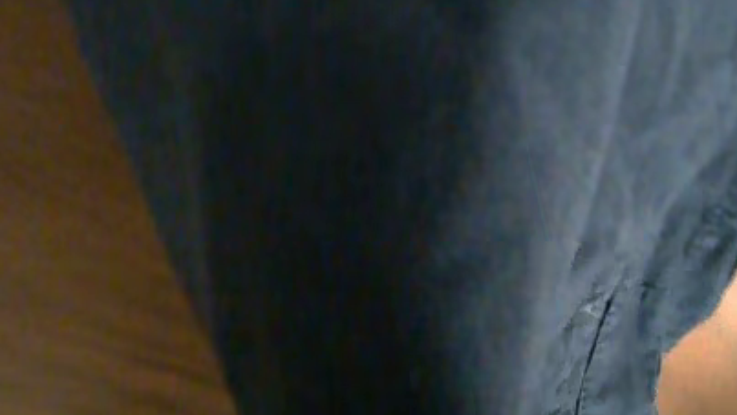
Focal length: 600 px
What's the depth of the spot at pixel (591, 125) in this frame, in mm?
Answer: roughly 197 mm
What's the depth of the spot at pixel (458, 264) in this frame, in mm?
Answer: roughly 153 mm
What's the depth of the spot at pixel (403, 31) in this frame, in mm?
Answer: roughly 148 mm
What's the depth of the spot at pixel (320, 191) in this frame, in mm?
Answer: roughly 136 mm
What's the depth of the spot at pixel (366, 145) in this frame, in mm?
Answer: roughly 142 mm
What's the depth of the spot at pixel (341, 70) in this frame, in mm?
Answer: roughly 139 mm
